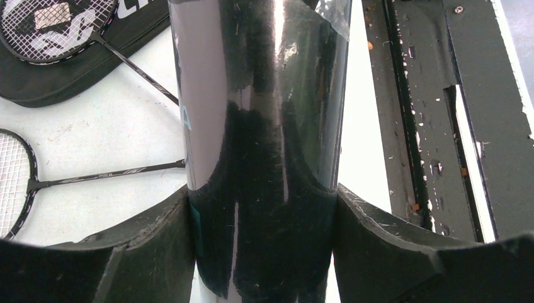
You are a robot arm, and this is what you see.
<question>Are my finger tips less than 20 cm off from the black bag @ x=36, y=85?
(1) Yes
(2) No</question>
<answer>2</answer>
